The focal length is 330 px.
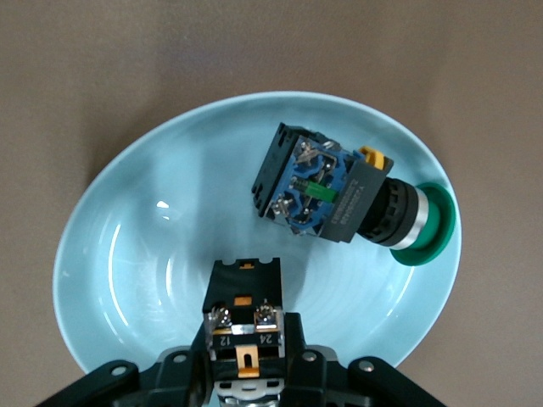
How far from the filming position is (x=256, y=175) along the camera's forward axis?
0.473ft

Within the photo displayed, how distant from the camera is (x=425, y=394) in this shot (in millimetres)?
95

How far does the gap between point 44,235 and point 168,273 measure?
2.14 inches

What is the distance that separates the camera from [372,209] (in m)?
0.129

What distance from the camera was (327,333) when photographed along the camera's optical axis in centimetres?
19.5

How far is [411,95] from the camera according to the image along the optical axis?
145mm

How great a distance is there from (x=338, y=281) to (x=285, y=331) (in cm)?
5.1

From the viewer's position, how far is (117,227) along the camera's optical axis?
13.9 cm

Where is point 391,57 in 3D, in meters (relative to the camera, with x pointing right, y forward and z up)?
(0.049, 0.136, 0.062)

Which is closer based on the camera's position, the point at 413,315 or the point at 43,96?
the point at 43,96

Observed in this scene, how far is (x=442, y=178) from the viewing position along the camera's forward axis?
0.139 meters

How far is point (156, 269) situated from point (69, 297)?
3.6 centimetres

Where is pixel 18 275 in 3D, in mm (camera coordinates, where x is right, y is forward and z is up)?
(-113, 144, -30)

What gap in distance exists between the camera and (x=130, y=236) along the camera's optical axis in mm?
143

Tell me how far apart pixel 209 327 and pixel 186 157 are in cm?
6.7

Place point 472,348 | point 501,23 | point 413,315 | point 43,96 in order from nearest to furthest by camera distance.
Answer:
point 43,96 < point 501,23 < point 413,315 < point 472,348

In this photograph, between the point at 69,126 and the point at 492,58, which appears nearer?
the point at 69,126
